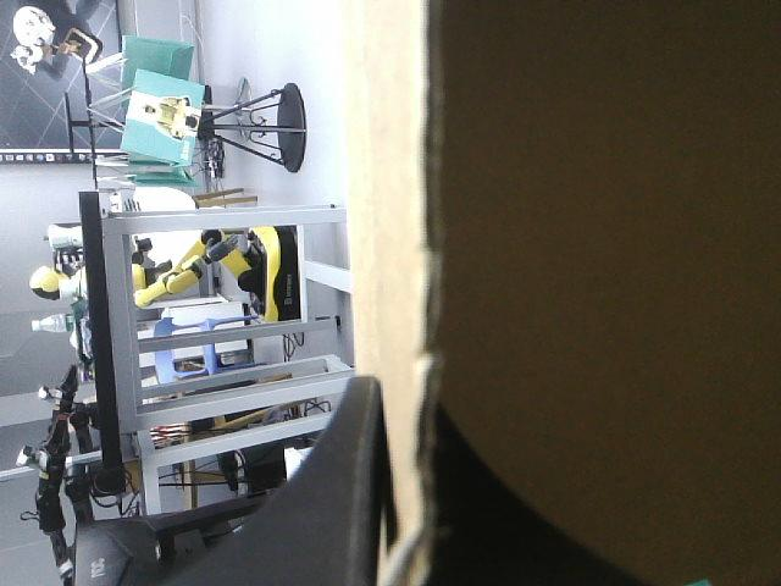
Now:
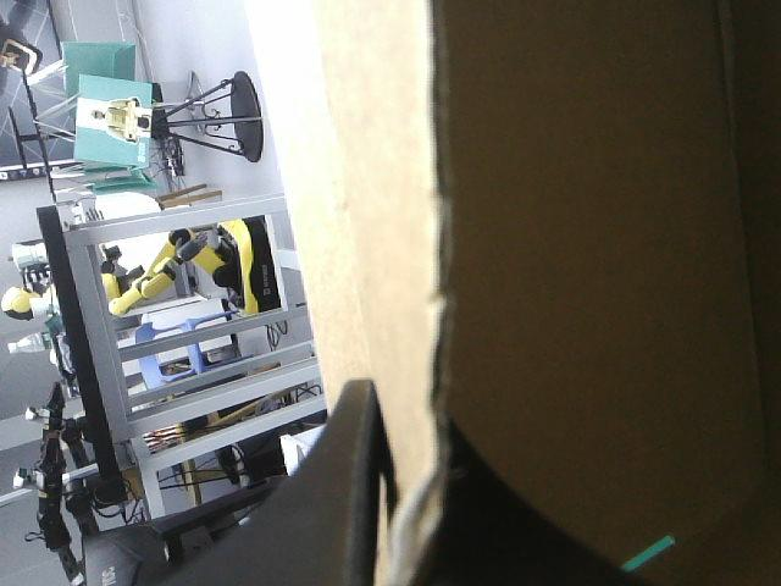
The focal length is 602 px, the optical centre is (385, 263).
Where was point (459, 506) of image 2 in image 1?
on the gripper
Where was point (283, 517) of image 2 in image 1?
on the gripper
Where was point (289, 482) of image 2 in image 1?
on the gripper
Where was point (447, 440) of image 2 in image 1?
on the gripper
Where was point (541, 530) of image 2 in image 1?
on the gripper
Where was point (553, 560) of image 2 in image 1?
on the gripper
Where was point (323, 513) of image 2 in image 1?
on the gripper
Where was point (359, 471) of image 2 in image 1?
on the gripper
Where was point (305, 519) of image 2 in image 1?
on the gripper
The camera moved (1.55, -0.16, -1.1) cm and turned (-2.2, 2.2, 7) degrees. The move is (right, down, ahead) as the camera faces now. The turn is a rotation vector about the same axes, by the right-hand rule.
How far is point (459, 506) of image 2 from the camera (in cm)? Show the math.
Same point in image 1: it moves with the camera, so can't triangulate
Estimated depth: about 7.4 cm
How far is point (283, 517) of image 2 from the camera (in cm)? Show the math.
Same point in image 1: it moves with the camera, so can't triangulate
Estimated depth: about 7.2 cm
